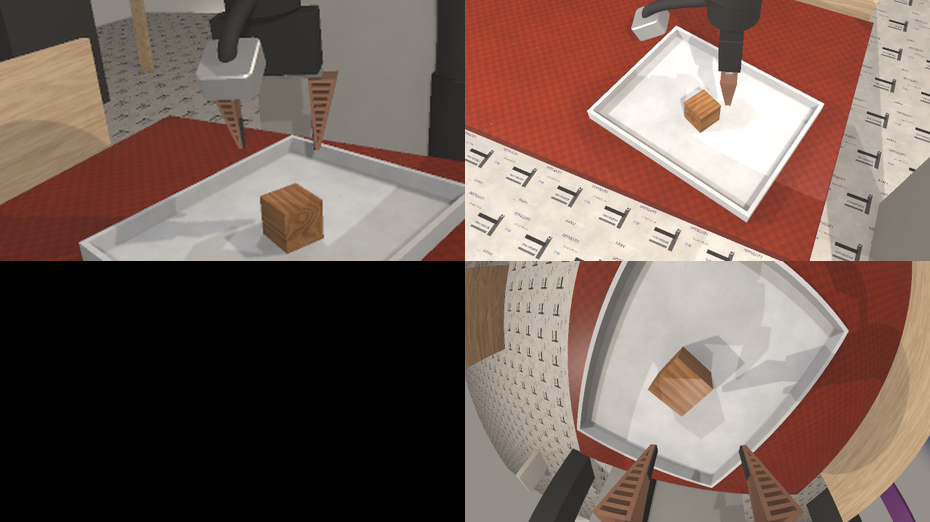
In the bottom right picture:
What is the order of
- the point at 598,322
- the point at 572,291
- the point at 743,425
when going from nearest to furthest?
the point at 598,322
the point at 743,425
the point at 572,291

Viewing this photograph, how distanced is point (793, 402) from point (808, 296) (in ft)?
0.40

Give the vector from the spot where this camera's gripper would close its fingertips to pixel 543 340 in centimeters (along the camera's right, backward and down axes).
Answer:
(-111.3, -70.3, -41.4)

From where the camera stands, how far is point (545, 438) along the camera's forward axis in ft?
4.31

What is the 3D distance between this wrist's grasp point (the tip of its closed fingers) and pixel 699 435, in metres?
0.09

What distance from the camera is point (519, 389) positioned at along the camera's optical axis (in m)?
1.04

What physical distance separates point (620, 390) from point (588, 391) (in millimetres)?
47

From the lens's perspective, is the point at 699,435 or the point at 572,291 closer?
the point at 699,435

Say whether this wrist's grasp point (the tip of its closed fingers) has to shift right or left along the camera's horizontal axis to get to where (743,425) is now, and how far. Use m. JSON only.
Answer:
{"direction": "right", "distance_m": 0.059}

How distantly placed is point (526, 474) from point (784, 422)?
2.61 m

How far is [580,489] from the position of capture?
1162 mm

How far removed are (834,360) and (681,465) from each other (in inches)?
10.90

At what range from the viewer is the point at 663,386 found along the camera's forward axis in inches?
5.80

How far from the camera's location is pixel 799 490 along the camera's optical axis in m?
0.32

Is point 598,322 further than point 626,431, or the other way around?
point 626,431

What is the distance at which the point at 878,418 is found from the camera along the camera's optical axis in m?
0.27

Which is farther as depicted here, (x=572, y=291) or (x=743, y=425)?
(x=572, y=291)

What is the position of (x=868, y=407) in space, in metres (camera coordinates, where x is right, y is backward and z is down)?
(0.320, -0.205, 0.031)

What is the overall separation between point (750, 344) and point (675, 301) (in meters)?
0.09

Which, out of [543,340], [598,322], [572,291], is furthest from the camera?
[543,340]

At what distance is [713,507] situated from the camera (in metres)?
0.53

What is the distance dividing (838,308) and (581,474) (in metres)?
1.84

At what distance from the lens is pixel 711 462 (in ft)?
0.83

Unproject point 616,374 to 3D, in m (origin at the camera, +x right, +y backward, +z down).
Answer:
(-0.097, -0.188, -0.020)

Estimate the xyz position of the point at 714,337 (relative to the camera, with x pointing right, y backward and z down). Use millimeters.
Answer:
(17, -167, -54)

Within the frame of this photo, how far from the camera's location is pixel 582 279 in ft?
0.45
